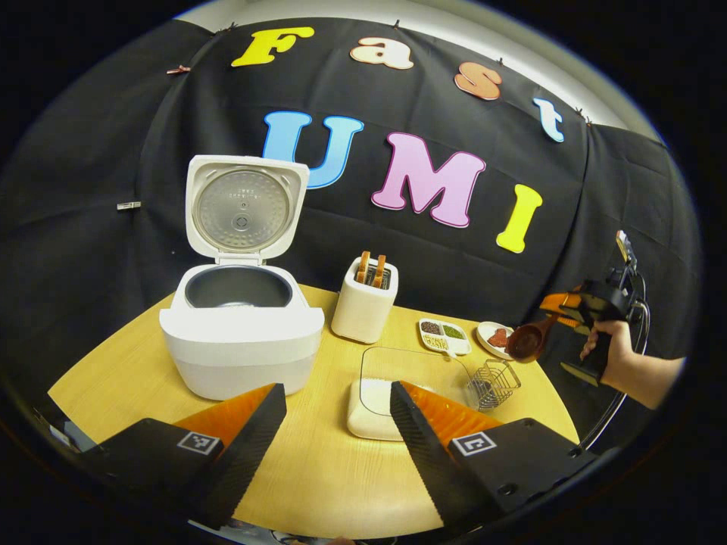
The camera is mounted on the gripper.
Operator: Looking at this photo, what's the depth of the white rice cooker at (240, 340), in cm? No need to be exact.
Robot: 23 cm
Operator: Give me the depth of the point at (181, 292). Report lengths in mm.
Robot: 328 mm
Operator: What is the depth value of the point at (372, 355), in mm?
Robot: 524 mm
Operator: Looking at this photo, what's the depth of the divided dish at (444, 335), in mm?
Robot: 645 mm
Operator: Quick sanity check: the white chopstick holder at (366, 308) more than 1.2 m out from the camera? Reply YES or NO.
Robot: NO
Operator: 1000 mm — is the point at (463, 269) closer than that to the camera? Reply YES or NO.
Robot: YES
